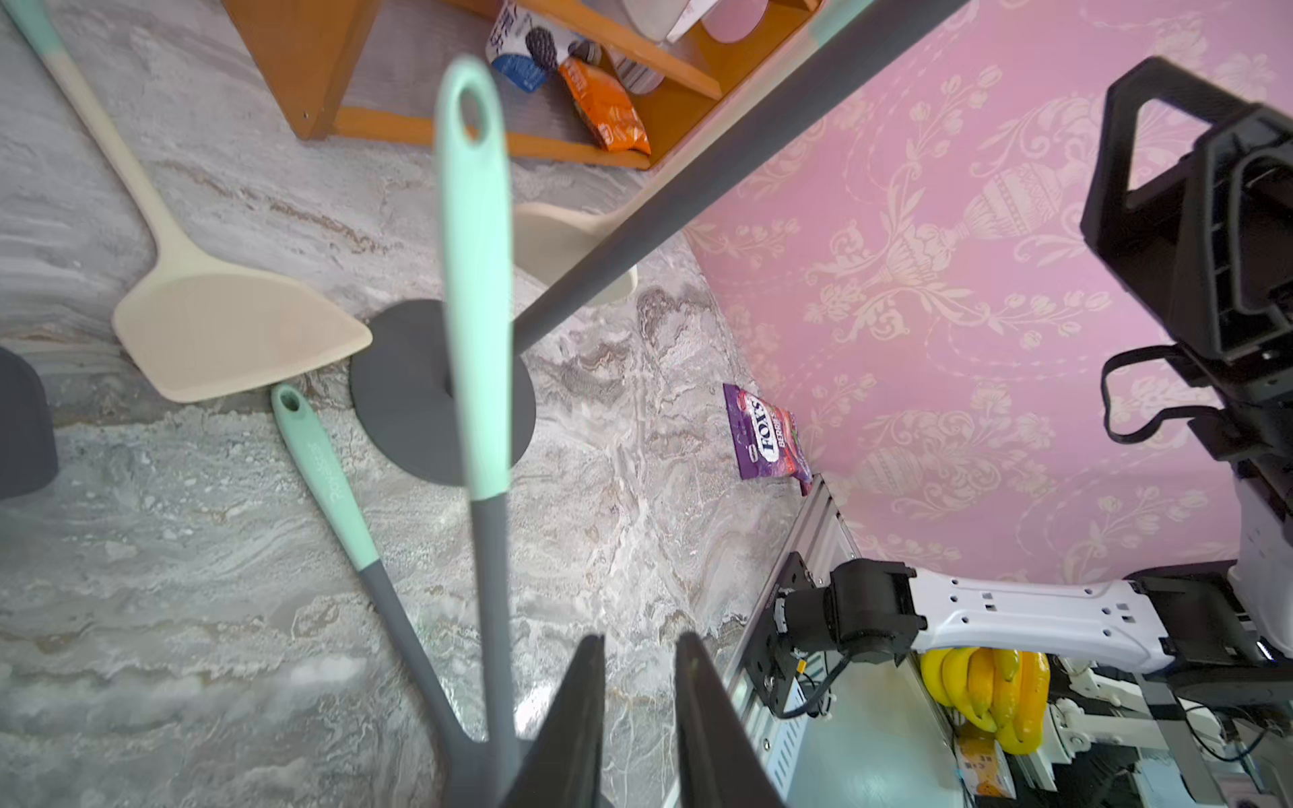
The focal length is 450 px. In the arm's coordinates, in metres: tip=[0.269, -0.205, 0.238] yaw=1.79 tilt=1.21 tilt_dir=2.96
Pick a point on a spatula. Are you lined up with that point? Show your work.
Spatula: pixel (217, 326)
Where the gripper would land if lowered straight down: (318, 683)
Error right in the picture ≈ -0.102 m
Error up in the picture ≈ 0.149 m
Picture right, in the arm's axes = (cos(yaw), sin(yaw)) = (cos(1.79), sin(1.79)) = (-0.217, 0.976)
Picture up, in the arm's axes = (-sin(yaw), cos(yaw)) = (-0.976, -0.217)
Move = error right × picture right + error up × picture up = -0.102 × (-0.217, 0.976) + 0.149 × (-0.976, -0.217) = (-0.123, -0.132) m
Goal = tip + move = (0.269, -0.205) + (-0.123, -0.132) = (0.146, -0.337) m
Distance to move = √((-0.123)² + (-0.132)²) = 0.180 m
Lined up (within 0.02 m)? 0.180 ≥ 0.02, so no
